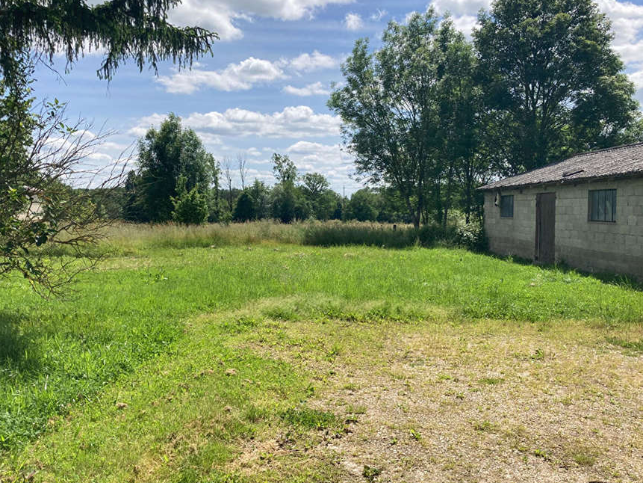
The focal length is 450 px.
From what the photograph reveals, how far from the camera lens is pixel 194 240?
69.6 feet

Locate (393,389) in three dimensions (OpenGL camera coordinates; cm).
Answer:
(80, -164, -495)

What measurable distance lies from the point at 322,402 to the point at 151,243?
17.7 metres

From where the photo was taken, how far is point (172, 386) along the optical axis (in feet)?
16.0

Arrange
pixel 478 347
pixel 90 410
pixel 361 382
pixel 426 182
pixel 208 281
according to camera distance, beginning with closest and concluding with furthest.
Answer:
pixel 90 410
pixel 361 382
pixel 478 347
pixel 208 281
pixel 426 182

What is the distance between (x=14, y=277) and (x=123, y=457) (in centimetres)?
1066

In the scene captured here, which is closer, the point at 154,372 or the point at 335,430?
the point at 335,430

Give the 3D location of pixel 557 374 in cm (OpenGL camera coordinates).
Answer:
(281, -159, -538)

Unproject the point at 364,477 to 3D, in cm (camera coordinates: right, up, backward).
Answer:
(32, -174, -330)

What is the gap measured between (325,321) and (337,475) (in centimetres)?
450

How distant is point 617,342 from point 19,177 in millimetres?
8171

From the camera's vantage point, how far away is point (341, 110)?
27.7 m

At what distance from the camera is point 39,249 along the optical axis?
19.9ft

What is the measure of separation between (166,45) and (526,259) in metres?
14.8

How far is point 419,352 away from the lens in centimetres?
628

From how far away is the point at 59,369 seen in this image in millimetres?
5214

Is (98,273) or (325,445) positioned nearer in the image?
(325,445)

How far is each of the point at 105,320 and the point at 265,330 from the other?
2.66 meters

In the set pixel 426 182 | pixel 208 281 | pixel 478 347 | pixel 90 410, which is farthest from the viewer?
pixel 426 182

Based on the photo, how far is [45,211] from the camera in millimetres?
5063

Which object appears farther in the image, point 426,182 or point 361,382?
point 426,182

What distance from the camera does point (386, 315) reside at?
8.16m

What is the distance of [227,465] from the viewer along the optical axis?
3.45 m
